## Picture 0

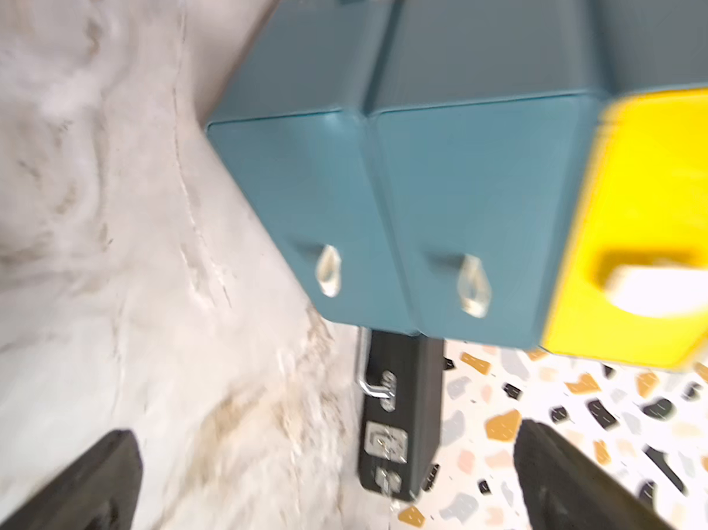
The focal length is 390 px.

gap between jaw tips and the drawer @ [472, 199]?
about 9.5 cm
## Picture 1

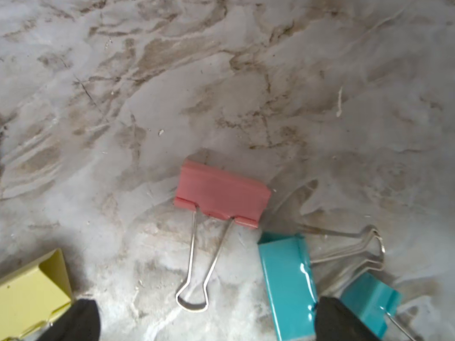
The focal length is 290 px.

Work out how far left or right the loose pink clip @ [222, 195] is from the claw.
right 0.6 cm
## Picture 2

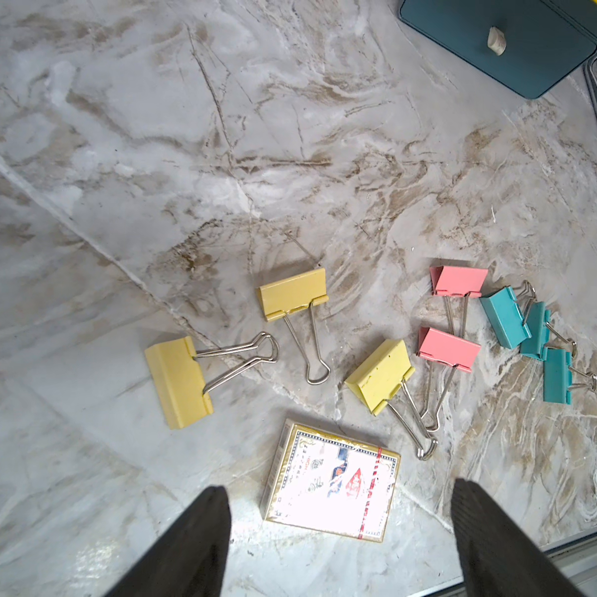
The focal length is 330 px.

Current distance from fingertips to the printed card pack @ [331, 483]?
about 14.8 cm
